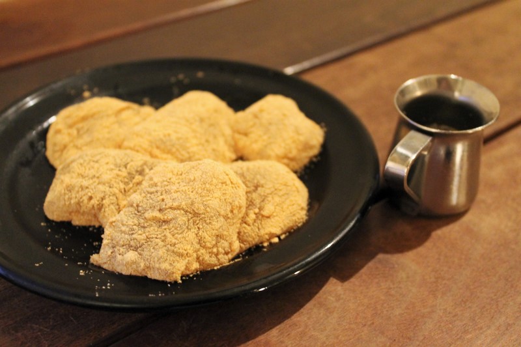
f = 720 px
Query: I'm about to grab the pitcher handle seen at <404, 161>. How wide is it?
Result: I'd put it at 1.1 centimetres.
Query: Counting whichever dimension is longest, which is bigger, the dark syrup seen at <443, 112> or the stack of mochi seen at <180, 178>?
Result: That's the stack of mochi.
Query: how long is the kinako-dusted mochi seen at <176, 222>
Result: That's around 7.2 centimetres.
